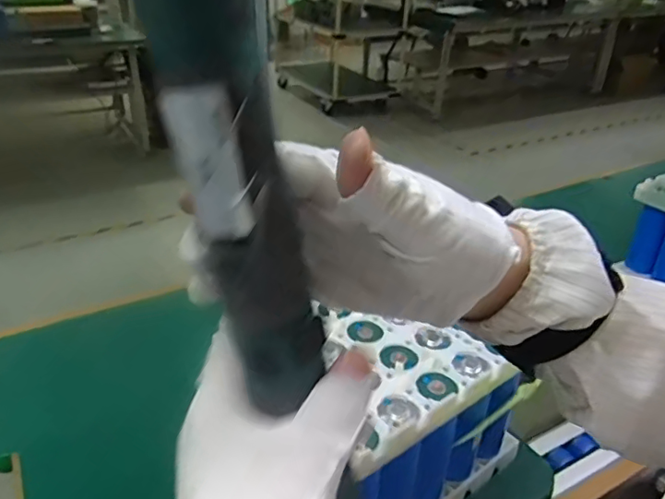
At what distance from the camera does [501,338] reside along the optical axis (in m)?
0.28

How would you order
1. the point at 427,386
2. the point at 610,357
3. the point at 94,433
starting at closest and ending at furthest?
the point at 610,357 → the point at 427,386 → the point at 94,433

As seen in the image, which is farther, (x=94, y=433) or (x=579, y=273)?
(x=94, y=433)

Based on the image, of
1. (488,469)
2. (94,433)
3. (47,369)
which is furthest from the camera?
(47,369)

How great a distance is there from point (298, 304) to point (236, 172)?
0.06 metres

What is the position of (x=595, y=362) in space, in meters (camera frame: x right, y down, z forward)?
(0.132, 0.057, 0.280)

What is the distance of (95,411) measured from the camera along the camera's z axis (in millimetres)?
613

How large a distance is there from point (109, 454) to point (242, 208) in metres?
0.49

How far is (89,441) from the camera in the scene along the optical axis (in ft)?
1.89

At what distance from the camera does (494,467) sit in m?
0.53

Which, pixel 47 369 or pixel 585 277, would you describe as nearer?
pixel 585 277

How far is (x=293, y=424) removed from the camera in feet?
0.71

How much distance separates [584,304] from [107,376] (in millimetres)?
567

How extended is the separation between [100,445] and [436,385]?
37.0 centimetres

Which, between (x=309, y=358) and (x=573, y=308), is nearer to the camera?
(x=309, y=358)

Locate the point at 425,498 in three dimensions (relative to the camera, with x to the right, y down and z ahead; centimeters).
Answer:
(8.1, 21.6, 47.9)

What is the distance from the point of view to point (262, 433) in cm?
21.7

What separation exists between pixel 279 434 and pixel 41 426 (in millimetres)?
485

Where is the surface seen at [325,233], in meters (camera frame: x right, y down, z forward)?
(-0.003, -0.007, 0.239)

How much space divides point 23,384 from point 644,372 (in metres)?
0.64

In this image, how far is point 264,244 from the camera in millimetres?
194

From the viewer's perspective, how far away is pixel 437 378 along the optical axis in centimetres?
44.5

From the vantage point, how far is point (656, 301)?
288 mm
